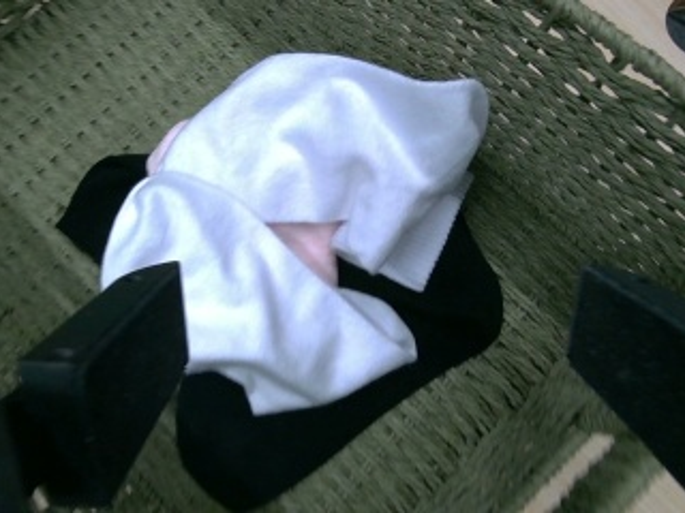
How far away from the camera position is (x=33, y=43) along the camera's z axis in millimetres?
291

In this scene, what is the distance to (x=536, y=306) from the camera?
24.3 cm

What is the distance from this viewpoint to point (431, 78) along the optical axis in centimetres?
23.7

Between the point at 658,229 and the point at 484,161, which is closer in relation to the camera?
the point at 658,229

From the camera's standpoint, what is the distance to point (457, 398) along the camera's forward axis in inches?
9.32

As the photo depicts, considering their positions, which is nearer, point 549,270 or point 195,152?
point 195,152

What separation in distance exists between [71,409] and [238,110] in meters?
0.178

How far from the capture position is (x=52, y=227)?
0.876 ft

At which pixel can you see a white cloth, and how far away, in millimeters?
(302, 193), 224 millimeters

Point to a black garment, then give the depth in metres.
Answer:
[418,321], 0.237 metres

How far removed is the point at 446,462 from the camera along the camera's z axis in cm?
23.1

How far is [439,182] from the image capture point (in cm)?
19.2

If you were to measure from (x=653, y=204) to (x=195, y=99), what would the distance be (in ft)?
0.798

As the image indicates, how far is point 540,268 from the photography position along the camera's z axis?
0.811 ft

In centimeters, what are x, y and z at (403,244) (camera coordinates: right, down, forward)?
(3.0, -0.6, 23.0)

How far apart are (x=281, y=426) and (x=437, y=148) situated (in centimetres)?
15.2

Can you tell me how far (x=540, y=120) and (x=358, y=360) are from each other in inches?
5.31

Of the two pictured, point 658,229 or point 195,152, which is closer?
point 658,229

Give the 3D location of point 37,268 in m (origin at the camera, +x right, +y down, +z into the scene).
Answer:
(-0.175, 0.007, 0.263)
